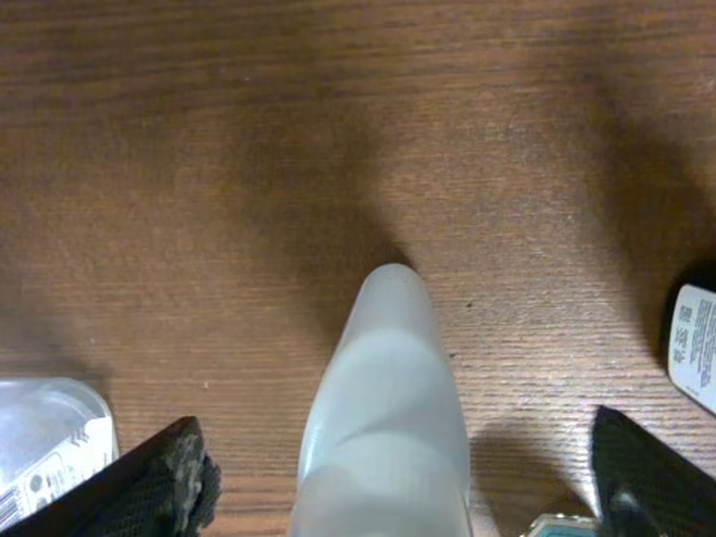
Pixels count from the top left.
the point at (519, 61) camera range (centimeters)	16.3
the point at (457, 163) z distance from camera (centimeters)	17.0
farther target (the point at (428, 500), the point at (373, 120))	point at (373, 120)
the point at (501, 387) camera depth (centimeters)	18.1
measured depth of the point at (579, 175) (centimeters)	16.7
